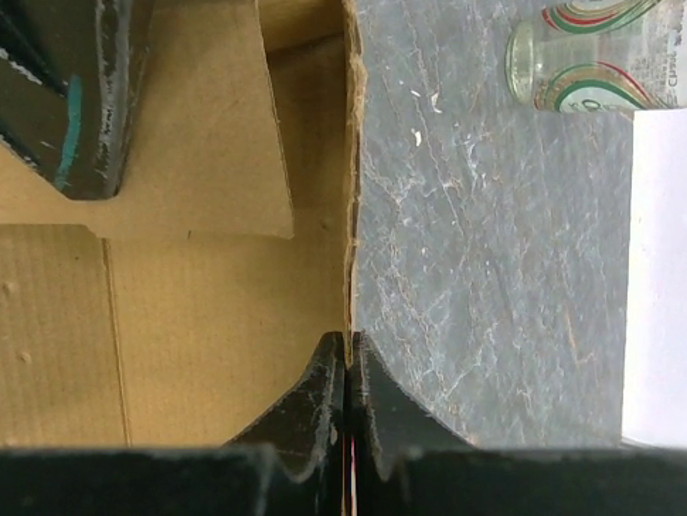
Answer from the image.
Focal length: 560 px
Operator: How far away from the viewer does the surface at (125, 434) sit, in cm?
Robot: I'd say 20.1 cm.
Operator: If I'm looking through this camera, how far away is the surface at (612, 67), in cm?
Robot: Roughly 30.7 cm.
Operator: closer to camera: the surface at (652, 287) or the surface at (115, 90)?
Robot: The surface at (115, 90) is closer.
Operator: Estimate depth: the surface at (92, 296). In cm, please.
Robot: 18.6 cm from the camera.
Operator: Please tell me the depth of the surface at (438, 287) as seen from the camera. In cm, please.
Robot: Maybe 33.9 cm.
